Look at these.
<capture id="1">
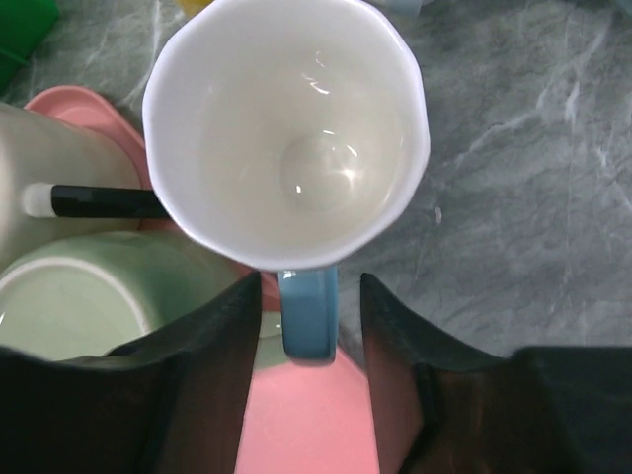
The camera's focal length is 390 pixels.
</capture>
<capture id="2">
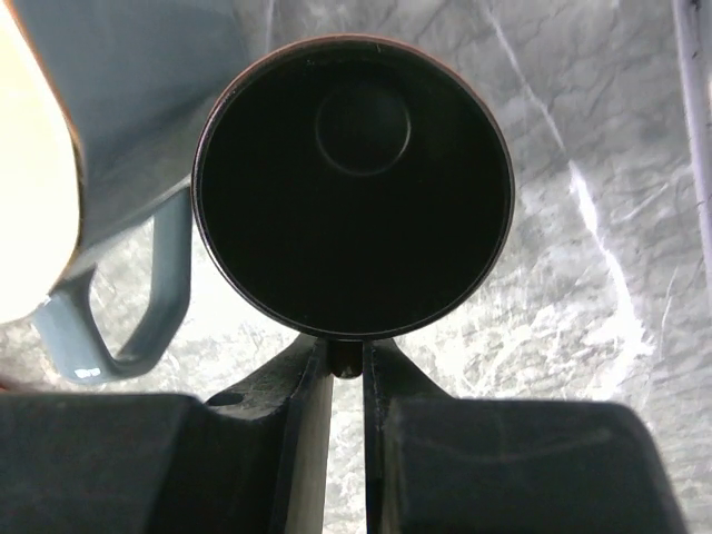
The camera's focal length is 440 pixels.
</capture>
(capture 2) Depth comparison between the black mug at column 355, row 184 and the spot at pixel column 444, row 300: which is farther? the black mug at column 355, row 184
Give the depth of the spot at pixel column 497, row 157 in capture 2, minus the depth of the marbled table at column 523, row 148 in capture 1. -115 mm
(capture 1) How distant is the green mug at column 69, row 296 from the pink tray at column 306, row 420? 143 mm
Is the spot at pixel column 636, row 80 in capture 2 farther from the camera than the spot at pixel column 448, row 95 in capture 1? no
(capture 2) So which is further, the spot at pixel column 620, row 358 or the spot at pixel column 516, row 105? the spot at pixel column 620, row 358
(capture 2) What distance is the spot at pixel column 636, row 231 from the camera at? 175 mm
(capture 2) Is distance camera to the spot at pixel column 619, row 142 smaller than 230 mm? yes
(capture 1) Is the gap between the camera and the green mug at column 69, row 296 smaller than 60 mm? no
